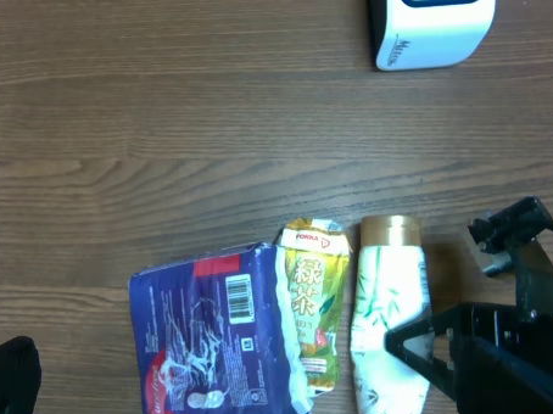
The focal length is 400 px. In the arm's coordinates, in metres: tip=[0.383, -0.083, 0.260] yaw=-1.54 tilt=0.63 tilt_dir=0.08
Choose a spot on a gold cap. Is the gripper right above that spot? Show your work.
Gold cap: at (389, 230)
Going straight down, the gripper lands at: (247, 314)
Gap right in the picture ~ 0.114 m
Gap up in the picture ~ 0.065 m
Picture right, in the arm's axes = (cos(yaw), sin(yaw)) = (cos(-1.54), sin(-1.54)) = (0.031, -1.000)
Picture up, in the arm's axes = (-sin(yaw), cos(yaw)) = (1.000, 0.031)
Move = gap right * picture right + gap up * picture up = 0.114 * (0.031, -1.000) + 0.065 * (1.000, 0.031) = (0.069, -0.112) m
Goal = tip + move = (0.383, -0.083) + (0.069, -0.112) = (0.452, -0.195) m
Distance to move = sqrt(0.069**2 + (-0.112)**2) = 0.132 m
Lined up (within 0.02 m)? 0.132 >= 0.02, so no
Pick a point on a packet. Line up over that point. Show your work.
Packet: at (313, 241)
Going straight down, the gripper lands at: (247, 314)
Gap right in the picture ~ 0.054 m
Gap up in the picture ~ 0.056 m
Picture right, in the arm's axes = (cos(yaw), sin(yaw)) = (cos(-1.54), sin(-1.54)) = (0.031, -1.000)
Picture up, in the arm's axes = (-sin(yaw), cos(yaw)) = (1.000, 0.031)
Move = gap right * picture right + gap up * picture up = 0.054 * (0.031, -1.000) + 0.056 * (1.000, 0.031) = (0.058, -0.052) m
Goal = tip + move = (0.383, -0.083) + (0.058, -0.052) = (0.441, -0.135) m
Distance to move = sqrt(0.058**2 + (-0.052)**2) = 0.078 m
Lined up before moving (within 0.02 m)? 0.078 >= 0.02, so no
